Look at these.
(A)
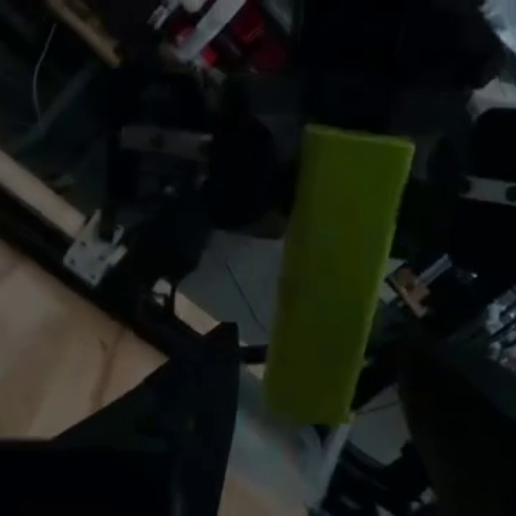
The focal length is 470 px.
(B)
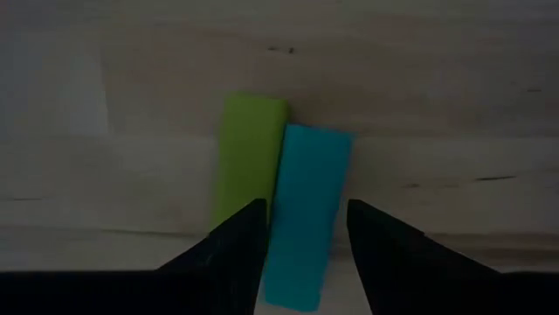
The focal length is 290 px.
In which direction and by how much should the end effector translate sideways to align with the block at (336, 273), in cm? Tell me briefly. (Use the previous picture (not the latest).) Looks like 0.5 cm to the right.
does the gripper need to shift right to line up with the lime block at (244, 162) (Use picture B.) no
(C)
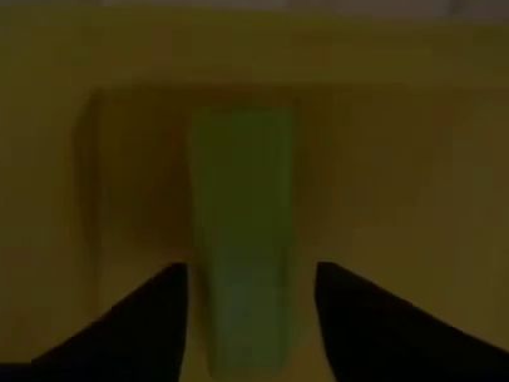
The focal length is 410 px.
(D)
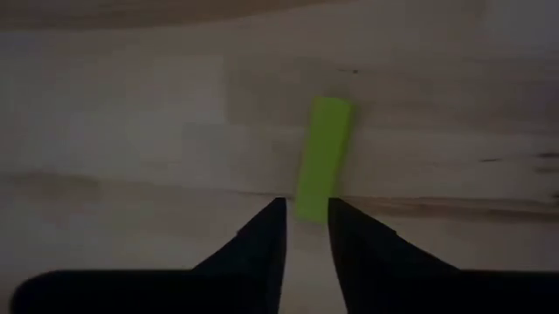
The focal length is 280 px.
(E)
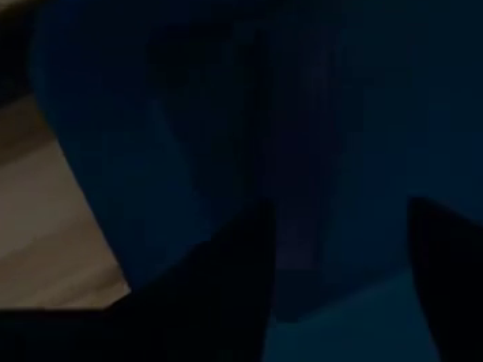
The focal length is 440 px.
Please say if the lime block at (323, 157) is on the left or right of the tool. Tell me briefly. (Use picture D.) My answer: right.
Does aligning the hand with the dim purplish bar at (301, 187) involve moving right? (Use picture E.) no
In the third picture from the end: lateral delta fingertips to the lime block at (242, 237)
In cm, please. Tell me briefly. Roughly 0.2 cm to the left for the lime block at (242, 237).
